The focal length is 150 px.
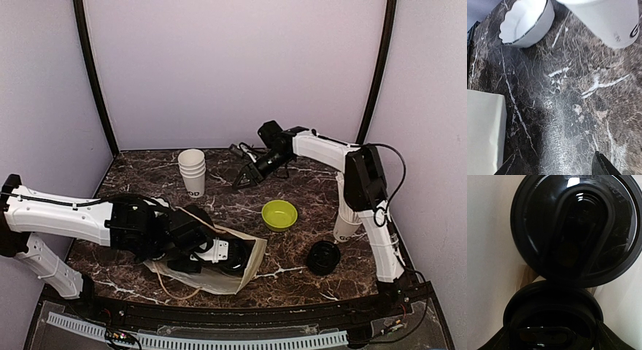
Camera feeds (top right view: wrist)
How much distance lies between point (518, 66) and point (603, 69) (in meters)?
0.18

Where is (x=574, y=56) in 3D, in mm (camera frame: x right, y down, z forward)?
(31, -48, 238)

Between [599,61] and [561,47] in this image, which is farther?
[561,47]

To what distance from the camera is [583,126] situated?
0.20m

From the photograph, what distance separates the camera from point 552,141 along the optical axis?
21.9 cm

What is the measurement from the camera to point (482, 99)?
8.54 inches

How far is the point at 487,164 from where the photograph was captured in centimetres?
18.4

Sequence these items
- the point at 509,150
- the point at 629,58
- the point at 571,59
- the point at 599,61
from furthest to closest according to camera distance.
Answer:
the point at 509,150, the point at 571,59, the point at 599,61, the point at 629,58

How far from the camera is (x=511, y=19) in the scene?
334 mm

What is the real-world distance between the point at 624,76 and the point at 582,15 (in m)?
0.10

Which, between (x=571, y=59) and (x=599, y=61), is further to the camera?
(x=571, y=59)

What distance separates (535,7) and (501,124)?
0.26 meters

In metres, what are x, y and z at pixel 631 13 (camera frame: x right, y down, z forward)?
(0.079, -0.075, 0.133)

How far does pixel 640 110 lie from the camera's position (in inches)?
6.39

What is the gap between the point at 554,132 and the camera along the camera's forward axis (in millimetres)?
222

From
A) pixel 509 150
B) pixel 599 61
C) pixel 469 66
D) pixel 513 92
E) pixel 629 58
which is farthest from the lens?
pixel 469 66

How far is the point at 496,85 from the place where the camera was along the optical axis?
13.44 inches

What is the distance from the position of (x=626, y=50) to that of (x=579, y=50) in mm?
76

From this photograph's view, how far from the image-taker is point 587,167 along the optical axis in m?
0.18

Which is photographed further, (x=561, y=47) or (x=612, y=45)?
(x=561, y=47)

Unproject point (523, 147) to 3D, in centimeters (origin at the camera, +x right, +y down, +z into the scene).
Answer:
(-5.2, 10.2, 24.7)

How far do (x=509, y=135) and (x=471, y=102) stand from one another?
0.10 metres

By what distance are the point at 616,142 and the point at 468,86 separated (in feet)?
1.47
